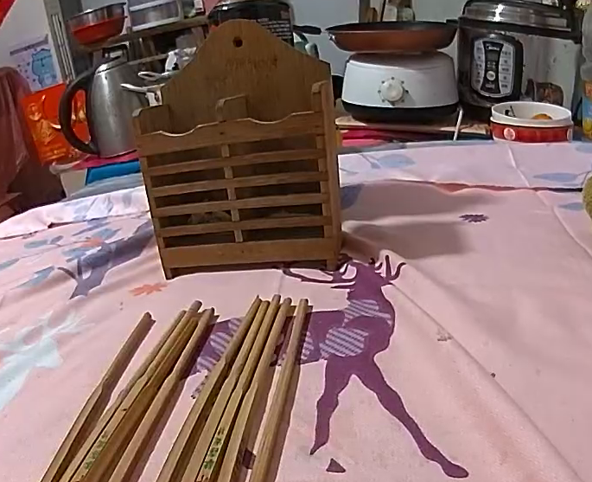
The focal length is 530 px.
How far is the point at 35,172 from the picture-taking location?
7.088 ft

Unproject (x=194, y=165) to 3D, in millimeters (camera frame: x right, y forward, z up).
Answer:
(-75, 394, 58)

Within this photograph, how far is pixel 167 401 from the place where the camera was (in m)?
0.26

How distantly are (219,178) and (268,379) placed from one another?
17.9 centimetres

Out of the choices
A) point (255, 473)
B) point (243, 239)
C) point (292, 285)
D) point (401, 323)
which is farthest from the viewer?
point (243, 239)

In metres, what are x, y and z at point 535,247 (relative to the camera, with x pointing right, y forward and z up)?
(0.185, 0.386, 0.001)

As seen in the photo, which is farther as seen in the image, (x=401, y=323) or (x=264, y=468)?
(x=401, y=323)

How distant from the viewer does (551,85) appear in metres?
0.89

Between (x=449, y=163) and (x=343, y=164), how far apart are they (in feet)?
0.44

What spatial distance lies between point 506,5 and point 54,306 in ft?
3.08

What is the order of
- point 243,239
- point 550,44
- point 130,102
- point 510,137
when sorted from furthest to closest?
point 130,102 > point 550,44 > point 510,137 > point 243,239

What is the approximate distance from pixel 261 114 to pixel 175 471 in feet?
0.99

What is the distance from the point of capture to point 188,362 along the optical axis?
292mm

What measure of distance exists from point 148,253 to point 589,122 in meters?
0.64

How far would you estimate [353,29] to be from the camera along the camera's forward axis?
3.092 ft

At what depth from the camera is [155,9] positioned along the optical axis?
213.1cm

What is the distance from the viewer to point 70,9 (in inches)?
93.62

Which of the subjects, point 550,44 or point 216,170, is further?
point 550,44

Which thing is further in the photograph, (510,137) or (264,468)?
(510,137)

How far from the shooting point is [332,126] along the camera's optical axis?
1.305ft

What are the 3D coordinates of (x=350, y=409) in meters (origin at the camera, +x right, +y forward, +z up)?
(0.025, 0.238, -0.078)

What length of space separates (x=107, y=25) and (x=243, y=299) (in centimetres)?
213.0

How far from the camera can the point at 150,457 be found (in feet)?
0.73
